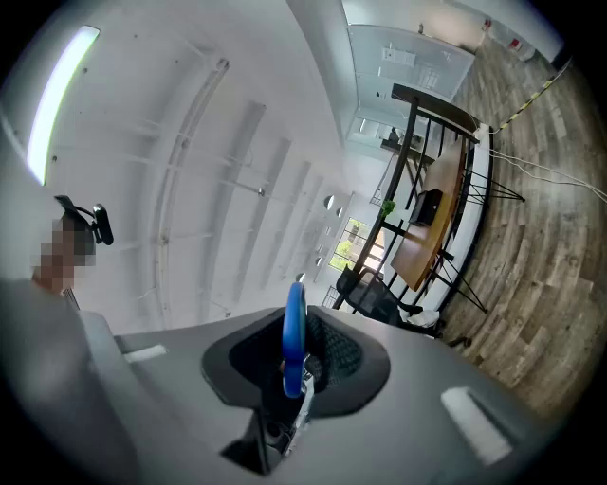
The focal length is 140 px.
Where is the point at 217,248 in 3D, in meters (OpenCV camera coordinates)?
(-1.931, 0.193, 3.088)

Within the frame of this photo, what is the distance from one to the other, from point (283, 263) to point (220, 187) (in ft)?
15.736

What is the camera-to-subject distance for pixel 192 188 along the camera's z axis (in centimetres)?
215.0

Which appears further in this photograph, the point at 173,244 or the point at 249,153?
the point at 249,153

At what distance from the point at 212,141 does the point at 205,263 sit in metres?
2.722

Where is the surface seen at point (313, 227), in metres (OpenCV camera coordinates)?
(0.666, -0.656, 7.447)

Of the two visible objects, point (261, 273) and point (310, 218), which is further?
point (310, 218)

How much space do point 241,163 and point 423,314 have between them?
11.700 ft

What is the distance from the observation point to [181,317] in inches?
113.07

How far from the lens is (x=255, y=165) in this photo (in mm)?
3255

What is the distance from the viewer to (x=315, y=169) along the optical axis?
18.146 ft

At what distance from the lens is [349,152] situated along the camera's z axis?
3817mm

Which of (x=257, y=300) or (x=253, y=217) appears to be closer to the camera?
(x=253, y=217)

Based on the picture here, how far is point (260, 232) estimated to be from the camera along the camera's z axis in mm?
4569

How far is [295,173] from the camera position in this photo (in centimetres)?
487.6

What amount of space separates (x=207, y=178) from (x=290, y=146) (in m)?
2.599

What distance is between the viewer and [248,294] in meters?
5.474
